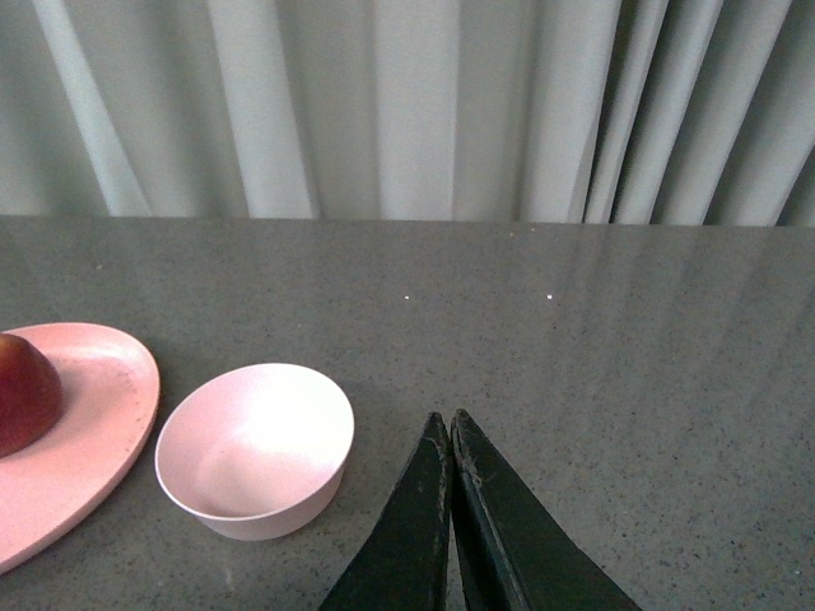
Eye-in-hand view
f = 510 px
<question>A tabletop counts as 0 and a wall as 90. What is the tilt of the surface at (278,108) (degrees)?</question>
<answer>87 degrees</answer>
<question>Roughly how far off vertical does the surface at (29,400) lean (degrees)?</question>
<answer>9 degrees</answer>
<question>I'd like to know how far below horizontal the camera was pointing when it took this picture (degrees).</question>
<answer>35 degrees</answer>
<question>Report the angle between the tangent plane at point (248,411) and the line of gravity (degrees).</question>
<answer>26 degrees</answer>
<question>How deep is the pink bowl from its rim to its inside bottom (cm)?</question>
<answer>4.1 centimeters</answer>
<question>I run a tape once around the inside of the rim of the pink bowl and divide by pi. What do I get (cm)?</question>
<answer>11.5 centimeters</answer>
